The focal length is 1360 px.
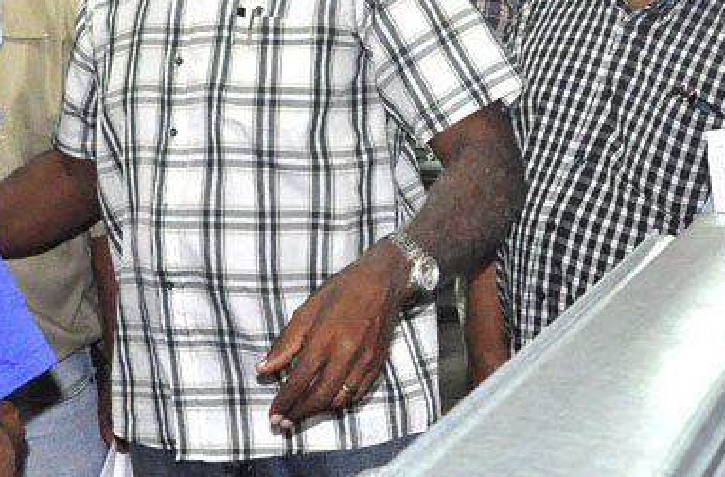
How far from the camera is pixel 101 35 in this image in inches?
84.3

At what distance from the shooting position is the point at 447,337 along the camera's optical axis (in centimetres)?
615

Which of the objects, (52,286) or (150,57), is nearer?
(150,57)

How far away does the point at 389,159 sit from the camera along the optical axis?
6.63ft

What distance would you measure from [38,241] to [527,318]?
949mm

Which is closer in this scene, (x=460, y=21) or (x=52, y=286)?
(x=460, y=21)

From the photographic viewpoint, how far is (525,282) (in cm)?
266

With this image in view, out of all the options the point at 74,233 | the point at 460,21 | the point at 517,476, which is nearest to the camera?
the point at 517,476

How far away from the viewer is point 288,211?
196cm

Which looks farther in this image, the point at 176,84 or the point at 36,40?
the point at 36,40

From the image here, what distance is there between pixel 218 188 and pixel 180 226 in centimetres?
8

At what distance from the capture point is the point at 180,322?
2013mm

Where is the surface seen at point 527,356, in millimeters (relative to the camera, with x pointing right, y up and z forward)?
(96, -69, 825)

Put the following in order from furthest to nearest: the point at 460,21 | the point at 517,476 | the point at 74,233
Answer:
the point at 74,233
the point at 460,21
the point at 517,476

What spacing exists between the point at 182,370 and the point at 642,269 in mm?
1136

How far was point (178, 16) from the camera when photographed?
202 centimetres

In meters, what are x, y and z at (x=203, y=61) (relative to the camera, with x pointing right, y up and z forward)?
(-0.23, 0.26, 1.97)

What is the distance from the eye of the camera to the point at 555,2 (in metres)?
2.86

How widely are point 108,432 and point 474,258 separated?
1.03 metres

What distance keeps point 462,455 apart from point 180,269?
1.38 metres

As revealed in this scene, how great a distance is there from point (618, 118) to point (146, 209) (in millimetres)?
968

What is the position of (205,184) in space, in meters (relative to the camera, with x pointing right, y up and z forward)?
(-0.23, 0.08, 1.97)

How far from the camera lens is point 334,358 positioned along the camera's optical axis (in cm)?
164
